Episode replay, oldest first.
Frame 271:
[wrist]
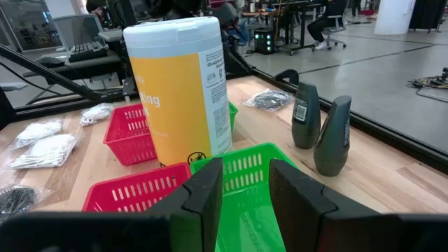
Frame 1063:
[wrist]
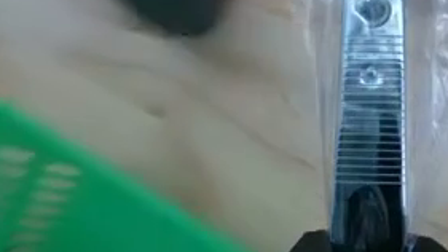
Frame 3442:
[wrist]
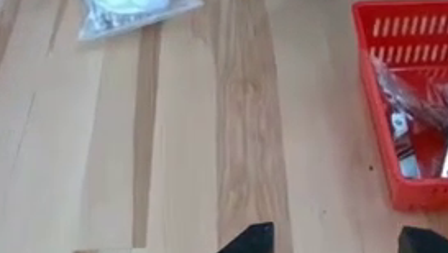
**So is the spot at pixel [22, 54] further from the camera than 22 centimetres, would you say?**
Yes

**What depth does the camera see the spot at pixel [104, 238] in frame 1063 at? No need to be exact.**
25 centimetres

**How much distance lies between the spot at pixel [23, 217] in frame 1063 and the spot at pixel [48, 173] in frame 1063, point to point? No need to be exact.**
2 centimetres

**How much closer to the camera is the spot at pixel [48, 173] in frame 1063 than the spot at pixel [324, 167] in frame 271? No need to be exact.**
5 centimetres

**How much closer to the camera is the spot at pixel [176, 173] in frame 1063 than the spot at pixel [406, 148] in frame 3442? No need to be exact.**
10 centimetres

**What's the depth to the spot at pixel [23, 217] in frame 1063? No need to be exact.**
25 centimetres

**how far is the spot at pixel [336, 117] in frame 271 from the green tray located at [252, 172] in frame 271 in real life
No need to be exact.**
13 centimetres

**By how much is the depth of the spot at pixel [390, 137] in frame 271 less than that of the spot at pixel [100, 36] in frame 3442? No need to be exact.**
8 centimetres

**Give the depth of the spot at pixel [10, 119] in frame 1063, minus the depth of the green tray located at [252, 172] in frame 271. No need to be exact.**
-8 centimetres

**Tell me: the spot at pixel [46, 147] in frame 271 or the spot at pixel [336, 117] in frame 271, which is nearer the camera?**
The spot at pixel [336, 117] in frame 271

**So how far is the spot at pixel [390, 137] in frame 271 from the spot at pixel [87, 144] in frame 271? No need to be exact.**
56 centimetres

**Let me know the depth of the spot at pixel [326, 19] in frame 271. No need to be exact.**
414 centimetres

